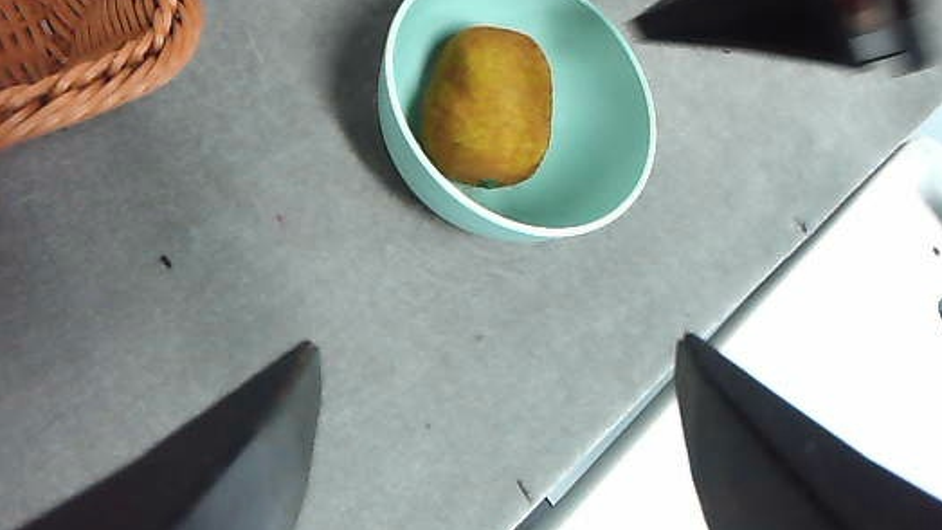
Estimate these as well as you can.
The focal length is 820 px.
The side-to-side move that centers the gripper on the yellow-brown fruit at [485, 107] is 0.8 centimetres to the left.
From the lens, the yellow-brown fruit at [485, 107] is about 32.7 centimetres away.
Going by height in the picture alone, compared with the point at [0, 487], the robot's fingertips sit higher.
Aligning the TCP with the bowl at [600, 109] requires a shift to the right.
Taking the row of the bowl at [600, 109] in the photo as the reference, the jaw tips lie below it.
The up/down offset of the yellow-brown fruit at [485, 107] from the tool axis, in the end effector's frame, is 2.2 centimetres down.
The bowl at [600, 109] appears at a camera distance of 37.2 centimetres.
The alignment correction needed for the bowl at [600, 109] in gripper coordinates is 4.4 centimetres to the right and 3.5 centimetres down.
